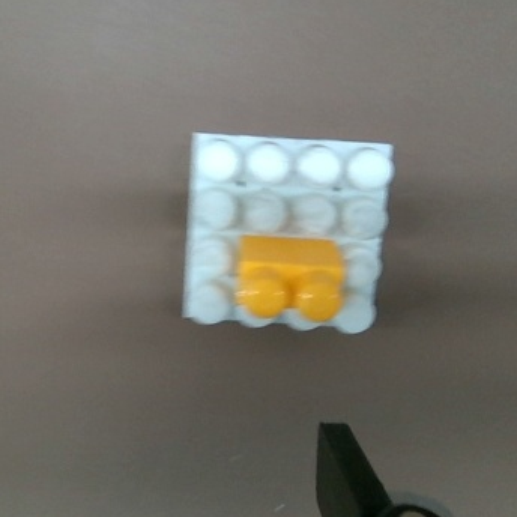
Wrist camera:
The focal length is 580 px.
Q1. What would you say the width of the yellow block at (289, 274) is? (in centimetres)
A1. My estimate is 6 cm.

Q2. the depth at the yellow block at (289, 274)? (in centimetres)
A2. Around 35 cm.

